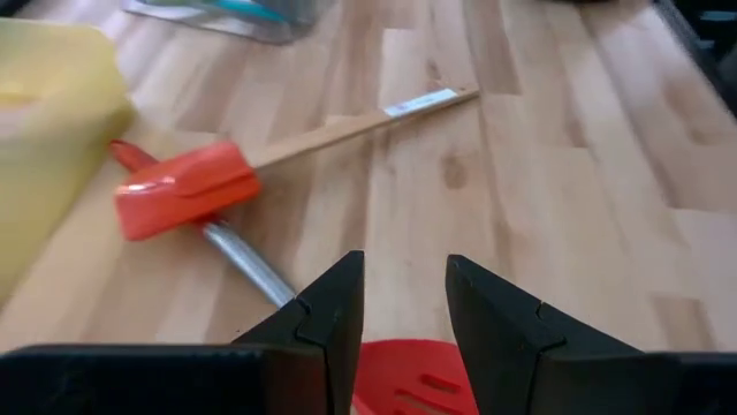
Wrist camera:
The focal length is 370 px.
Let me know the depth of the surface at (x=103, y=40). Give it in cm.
It's roughly 27.3 centimetres from the lens.
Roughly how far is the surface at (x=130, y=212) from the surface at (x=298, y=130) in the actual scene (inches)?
Best guess: 5.6 inches.
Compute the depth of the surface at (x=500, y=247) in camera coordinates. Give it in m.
I'd say 0.255 metres.
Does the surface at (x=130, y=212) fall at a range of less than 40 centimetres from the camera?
Yep.
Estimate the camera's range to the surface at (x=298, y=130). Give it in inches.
Approximately 12.5 inches.
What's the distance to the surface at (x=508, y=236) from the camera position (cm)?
Approximately 25.9 centimetres.
